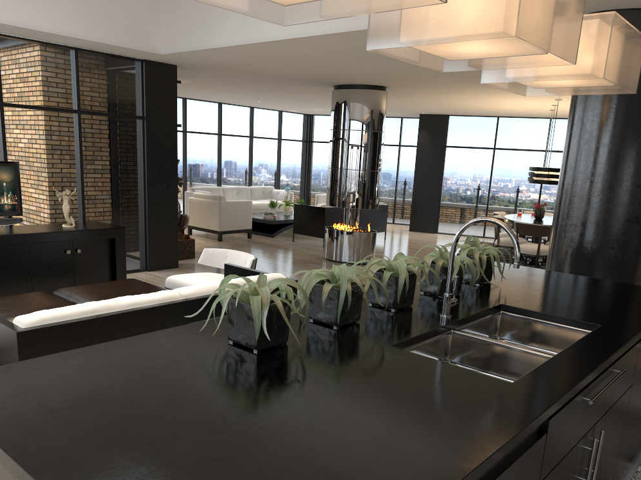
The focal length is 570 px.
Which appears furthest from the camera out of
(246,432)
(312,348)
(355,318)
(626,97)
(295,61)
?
(295,61)

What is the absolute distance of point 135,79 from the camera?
742cm

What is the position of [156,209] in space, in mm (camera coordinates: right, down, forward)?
(-2220, -403, 7757)

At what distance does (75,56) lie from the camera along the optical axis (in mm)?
6768

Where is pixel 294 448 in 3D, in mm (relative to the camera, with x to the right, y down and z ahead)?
(-54, 441, 1164)

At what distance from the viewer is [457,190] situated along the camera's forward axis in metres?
13.5

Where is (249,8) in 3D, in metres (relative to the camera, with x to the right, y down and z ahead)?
(-0.20, -0.64, 1.65)

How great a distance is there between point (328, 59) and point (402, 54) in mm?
4598

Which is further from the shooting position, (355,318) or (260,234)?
(260,234)

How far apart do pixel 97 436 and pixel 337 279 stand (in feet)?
3.63

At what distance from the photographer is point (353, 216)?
9172mm

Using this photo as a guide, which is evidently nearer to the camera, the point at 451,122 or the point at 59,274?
the point at 59,274

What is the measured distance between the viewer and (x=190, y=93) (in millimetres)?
11513

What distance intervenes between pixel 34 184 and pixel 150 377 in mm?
5937

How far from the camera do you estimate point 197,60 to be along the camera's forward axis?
725cm

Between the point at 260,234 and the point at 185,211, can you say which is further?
the point at 185,211

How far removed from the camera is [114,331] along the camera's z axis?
3.17 metres

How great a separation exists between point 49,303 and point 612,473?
3857 mm

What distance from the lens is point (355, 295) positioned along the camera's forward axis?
6.82 feet

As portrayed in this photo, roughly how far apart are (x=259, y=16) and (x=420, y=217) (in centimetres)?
1233

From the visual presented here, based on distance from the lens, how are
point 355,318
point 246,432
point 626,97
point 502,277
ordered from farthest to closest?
1. point 626,97
2. point 502,277
3. point 355,318
4. point 246,432

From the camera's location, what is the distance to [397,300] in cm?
231

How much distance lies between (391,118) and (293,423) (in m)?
14.3
